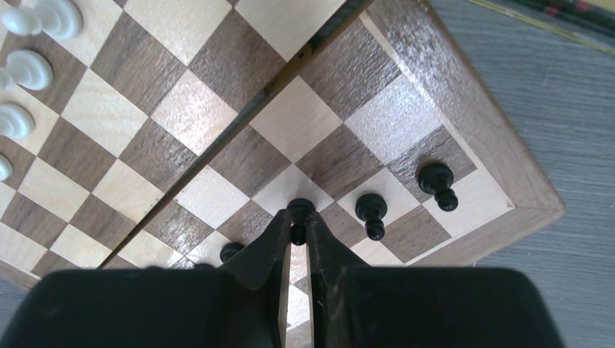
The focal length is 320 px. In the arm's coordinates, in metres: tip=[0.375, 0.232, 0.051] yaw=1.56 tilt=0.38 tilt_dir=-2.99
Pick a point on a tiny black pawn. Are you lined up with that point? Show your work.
Tiny black pawn: pixel (299, 206)
Where the gripper would land: (299, 202)
Error right in the image ≈ 0.001 m
Error up in the image ≈ 0.000 m
Image right, in the arm's axes = (cos(yaw), sin(yaw)) = (cos(1.56), sin(1.56)) = (0.011, 1.000)
Image up, in the arm's axes = (-sin(yaw), cos(yaw)) = (-1.000, 0.011)
Move = error right × image right + error up × image up = 0.001 × (0.011, 1.000) + 0.000 × (-1.000, 0.011) = (0.000, 0.001) m
New position = tip + move = (0.375, 0.232) + (0.000, 0.001) = (0.375, 0.233) m
Length of the move = √(0.000² + 0.001²) = 0.001 m
Lined up (within 0.02 m)? 0.001 < 0.02, so yes
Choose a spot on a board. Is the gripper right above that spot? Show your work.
Board: pixel (387, 109)
Where the gripper would land: (299, 202)
Error right in the image ≈ 0.037 m
Error up in the image ≈ 0.050 m
Image right, in the arm's axes = (cos(yaw), sin(yaw)) = (cos(1.56), sin(1.56)) = (0.011, 1.000)
Image up, in the arm's axes = (-sin(yaw), cos(yaw)) = (-1.000, 0.011)
Move = error right × image right + error up × image up = 0.037 × (0.011, 1.000) + 0.050 × (-1.000, 0.011) = (-0.050, 0.038) m
New position = tip + move = (0.375, 0.232) + (-0.050, 0.038) = (0.325, 0.270) m
Length of the move = √((-0.050)² + 0.038²) = 0.063 m
Lined up (within 0.02 m)? 0.063 ≥ 0.02, so no
